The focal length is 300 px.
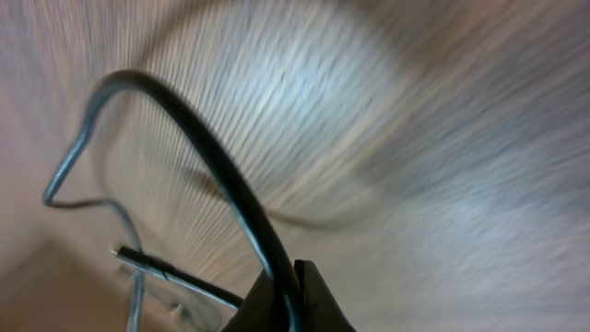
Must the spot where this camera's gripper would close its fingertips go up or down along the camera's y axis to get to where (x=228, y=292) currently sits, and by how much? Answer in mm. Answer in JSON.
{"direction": "down", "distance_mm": 86}

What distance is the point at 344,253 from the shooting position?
14.1 cm

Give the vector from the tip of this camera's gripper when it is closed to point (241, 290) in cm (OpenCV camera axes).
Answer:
(-4.3, 7.3, 16.3)

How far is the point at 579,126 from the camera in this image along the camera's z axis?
0.063 meters

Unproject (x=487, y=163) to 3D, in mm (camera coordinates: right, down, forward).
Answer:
(51, 0, 78)

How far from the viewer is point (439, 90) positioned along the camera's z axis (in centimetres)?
7.2

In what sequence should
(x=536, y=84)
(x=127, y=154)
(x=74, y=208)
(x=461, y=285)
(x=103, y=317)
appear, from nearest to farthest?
1. (x=536, y=84)
2. (x=461, y=285)
3. (x=127, y=154)
4. (x=74, y=208)
5. (x=103, y=317)

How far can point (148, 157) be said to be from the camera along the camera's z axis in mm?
175

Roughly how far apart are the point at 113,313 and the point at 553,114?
100.4cm

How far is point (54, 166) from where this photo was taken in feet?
0.998

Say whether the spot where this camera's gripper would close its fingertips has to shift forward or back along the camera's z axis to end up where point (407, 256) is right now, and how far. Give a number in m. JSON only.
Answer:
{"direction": "forward", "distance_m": 0.025}

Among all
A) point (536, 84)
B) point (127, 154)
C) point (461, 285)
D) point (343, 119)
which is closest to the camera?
point (536, 84)

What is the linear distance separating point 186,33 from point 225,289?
0.801ft

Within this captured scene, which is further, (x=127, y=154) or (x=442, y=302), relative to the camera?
(x=127, y=154)

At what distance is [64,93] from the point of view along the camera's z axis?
7.04 inches

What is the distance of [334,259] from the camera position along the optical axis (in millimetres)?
149

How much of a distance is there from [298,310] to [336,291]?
0.107 meters

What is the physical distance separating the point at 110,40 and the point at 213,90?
0.174 feet

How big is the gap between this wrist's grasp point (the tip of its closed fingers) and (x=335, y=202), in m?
0.036

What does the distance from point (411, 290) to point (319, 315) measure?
91 millimetres

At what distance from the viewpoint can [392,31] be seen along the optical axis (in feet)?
0.226

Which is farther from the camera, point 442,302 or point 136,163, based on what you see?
point 136,163

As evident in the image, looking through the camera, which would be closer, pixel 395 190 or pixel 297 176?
pixel 395 190

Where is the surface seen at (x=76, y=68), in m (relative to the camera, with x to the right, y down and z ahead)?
(-0.111, -0.050, 0.152)

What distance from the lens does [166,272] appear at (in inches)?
13.64

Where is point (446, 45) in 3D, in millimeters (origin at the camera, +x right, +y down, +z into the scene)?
(34, -26, 65)
